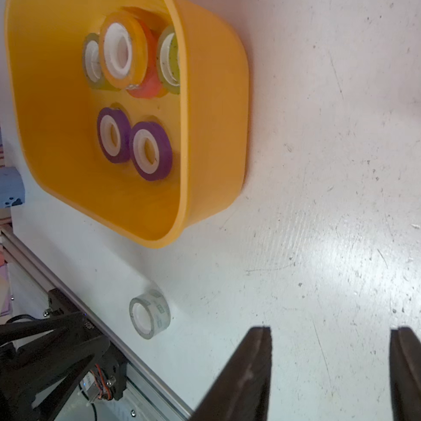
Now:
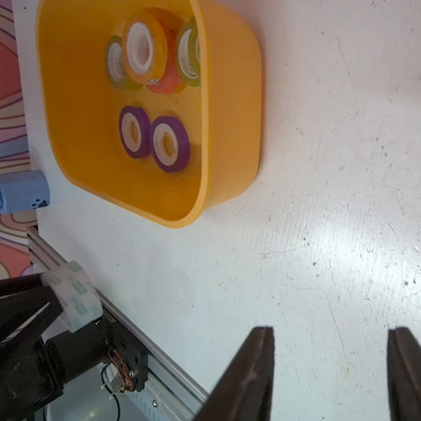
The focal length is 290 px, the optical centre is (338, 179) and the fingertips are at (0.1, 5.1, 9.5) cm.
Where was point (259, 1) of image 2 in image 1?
[247, 7]
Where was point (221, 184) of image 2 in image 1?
[202, 200]
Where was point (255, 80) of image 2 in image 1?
[240, 91]
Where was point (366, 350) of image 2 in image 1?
[352, 375]
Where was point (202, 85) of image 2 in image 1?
[182, 94]
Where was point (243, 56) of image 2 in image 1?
[226, 66]
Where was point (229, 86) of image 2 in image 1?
[211, 101]
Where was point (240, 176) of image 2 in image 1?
[224, 190]
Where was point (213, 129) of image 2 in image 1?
[193, 141]
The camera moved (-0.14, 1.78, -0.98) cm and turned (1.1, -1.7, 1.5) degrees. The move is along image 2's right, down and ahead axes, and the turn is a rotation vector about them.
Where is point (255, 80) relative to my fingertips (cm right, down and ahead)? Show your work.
Match in image 1: (240, 91)
Lens distortion: small, but non-square pixels can throw off triangulation
Depth ≈ 21.8 cm
Right of the camera ≈ -6.3 cm
Down from the camera ≈ -6.9 cm
Offset = (right, down, depth) - fingertips = (-6.3, -6.9, 21.8) - (0.1, 5.1, 9.5) = (-6.4, -12.0, 12.3) cm
Would closing now pinch that exact spot? no
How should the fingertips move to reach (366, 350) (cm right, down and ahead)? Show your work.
Match in image 1: (352, 375)
Lens distortion: small
Corrected for the turn = (352, 375) rotated by (-1.1, 1.7, -1.5) degrees = (366, 383)
Disparity in y = 383 - 350 = 33 px
Pixels from centre = 383 - 179 = 204 px
Depth = (focal length * move down - pixels from centre * move ahead) / disparity = (290 * 1.78 - 204 * (-0.98)) / 33 = (516.2 - (-199.92)) / 33 = 716.12 / 33 = 21.7 cm
Right of the camera ≈ 2.1 cm
Down from the camera ≈ 11.9 cm
Offset = (right, down, depth) - fingertips = (2.1, 11.9, 21.7) - (0.1, 5.1, 9.5) = (2.0, 6.8, 12.2) cm
Would closing now pinch that exact spot? no
